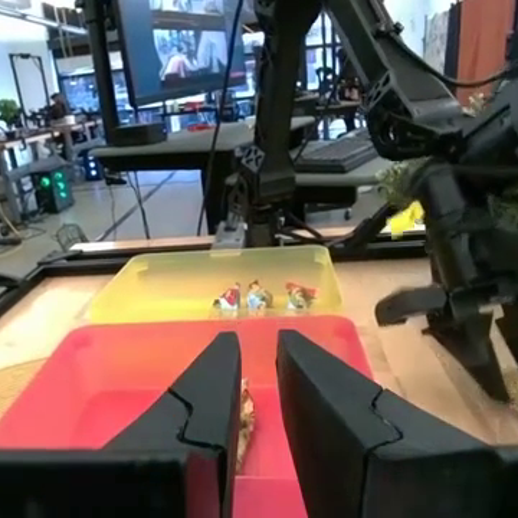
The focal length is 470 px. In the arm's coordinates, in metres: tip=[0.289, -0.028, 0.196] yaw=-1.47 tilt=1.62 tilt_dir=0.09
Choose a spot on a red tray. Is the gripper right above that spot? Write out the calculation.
Red tray: pixel (112, 367)
Where the gripper would land: below the image
Error right in the image ≈ -0.120 m
Error up in the image ≈ 0.305 m
Image right, in the arm's axes = (cos(yaw), sin(yaw)) = (cos(-1.47), sin(-1.47)) = (0.101, -0.995)
Image up, in the arm's axes = (-sin(yaw), cos(yaw)) = (0.995, 0.101)
Move = error right * image right + error up * image up = -0.120 * (0.101, -0.995) + 0.305 * (0.995, 0.101) = (0.291, 0.150) m
Target = tip + move = (0.289, -0.028) + (0.291, 0.150) = (0.580, 0.122) m
Distance to move = sqrt(0.291^2 + 0.150^2) = 0.327 m
Lined up (within 0.02 m)? 0.327 >= 0.02, so no
